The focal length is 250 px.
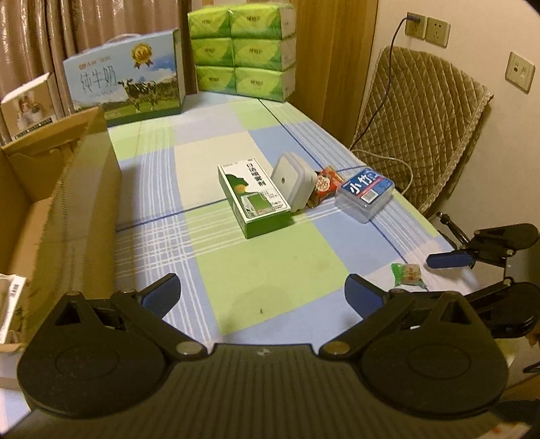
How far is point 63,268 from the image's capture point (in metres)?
0.134

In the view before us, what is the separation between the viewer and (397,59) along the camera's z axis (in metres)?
0.622

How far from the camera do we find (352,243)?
0.289m

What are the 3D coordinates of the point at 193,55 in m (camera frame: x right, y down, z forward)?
(-0.194, -0.440, 0.578)

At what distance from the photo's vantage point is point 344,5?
588mm

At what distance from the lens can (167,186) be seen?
355 millimetres

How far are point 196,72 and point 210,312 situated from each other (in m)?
0.641

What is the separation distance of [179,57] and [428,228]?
0.598 metres

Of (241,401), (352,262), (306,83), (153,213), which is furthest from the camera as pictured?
(306,83)

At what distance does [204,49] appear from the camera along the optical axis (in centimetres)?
54.7

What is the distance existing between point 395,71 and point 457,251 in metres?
0.708

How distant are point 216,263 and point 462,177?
0.790 m

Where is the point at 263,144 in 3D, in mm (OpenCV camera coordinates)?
(0, -125, 440)

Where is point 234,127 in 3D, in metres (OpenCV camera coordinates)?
(-0.059, -0.177, 0.488)

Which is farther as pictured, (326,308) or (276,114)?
(276,114)

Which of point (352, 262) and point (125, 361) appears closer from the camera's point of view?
point (125, 361)

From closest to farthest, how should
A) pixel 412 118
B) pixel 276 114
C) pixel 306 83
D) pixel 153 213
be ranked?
pixel 153 213 → pixel 276 114 → pixel 412 118 → pixel 306 83

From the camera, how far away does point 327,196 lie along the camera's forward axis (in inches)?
13.77

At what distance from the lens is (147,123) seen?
51.3 centimetres

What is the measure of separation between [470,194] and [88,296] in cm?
92.5

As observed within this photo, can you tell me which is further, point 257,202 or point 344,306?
point 257,202

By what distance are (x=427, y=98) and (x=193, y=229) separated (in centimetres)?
74.5

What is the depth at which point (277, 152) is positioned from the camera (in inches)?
16.61
